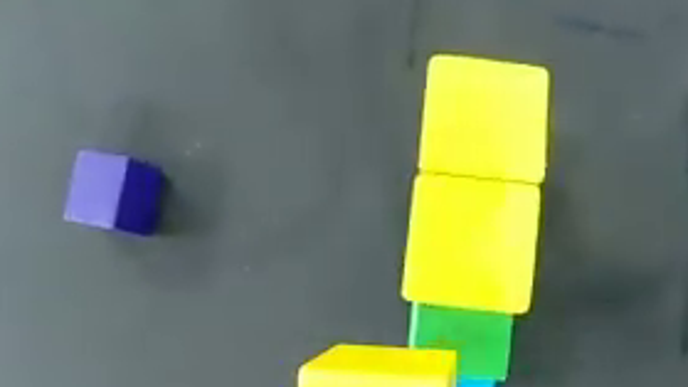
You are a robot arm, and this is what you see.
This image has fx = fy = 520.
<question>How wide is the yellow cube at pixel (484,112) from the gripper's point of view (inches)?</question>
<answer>1.1 inches</answer>
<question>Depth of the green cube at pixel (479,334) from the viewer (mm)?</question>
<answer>The camera is 142 millimetres from the green cube at pixel (479,334).</answer>
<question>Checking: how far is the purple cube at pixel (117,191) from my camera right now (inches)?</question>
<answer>7.4 inches from the camera.</answer>
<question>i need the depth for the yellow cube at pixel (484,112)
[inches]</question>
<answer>The camera is 4.8 inches from the yellow cube at pixel (484,112).</answer>
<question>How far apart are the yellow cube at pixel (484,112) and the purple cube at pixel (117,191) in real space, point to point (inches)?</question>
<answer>Straight line: 5.9 inches.</answer>
